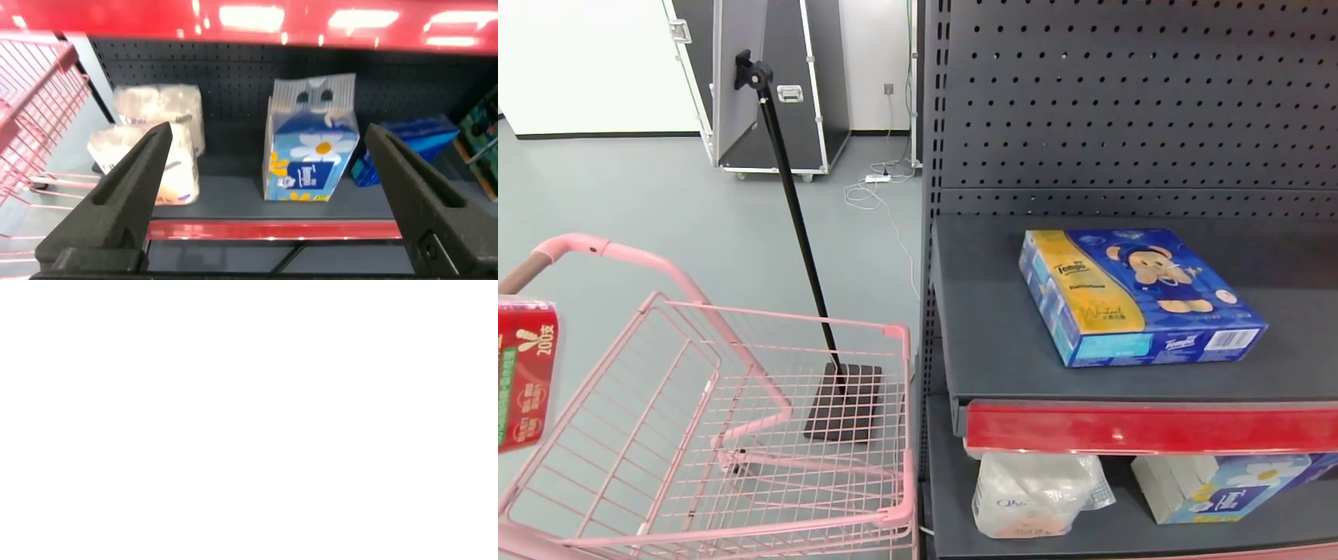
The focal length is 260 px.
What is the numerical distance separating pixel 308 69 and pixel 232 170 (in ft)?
0.94

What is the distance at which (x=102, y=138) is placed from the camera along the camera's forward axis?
41.3cm

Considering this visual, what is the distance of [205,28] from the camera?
18.5 centimetres

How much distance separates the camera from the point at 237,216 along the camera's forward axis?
19.62 inches

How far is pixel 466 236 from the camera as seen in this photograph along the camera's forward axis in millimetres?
68

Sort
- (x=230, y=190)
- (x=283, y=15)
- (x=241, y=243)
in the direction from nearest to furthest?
(x=283, y=15) → (x=230, y=190) → (x=241, y=243)

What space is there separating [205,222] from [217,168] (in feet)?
0.41

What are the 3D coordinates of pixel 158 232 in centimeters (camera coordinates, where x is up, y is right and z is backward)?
(-18.1, -17.4, -49.4)

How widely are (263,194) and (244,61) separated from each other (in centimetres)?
28.9

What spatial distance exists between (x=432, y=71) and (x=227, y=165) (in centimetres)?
51.0

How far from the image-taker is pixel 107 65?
56.8cm

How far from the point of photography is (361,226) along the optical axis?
0.51 metres

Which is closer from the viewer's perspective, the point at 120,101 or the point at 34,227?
the point at 120,101

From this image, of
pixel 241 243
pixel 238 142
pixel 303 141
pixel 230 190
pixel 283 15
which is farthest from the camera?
pixel 241 243

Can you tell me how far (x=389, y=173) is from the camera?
0.350 ft

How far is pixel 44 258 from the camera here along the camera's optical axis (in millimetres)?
63

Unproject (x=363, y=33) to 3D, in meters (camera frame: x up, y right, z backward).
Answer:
(0.078, 0.085, -0.188)

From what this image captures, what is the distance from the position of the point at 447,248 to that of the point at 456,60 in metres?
0.66

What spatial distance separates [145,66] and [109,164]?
25.8cm

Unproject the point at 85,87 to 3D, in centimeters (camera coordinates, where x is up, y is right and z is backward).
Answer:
(11.5, -35.9, -56.4)

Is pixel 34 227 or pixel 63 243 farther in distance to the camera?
pixel 34 227

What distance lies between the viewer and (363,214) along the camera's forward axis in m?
0.51

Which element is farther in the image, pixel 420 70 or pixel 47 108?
pixel 420 70
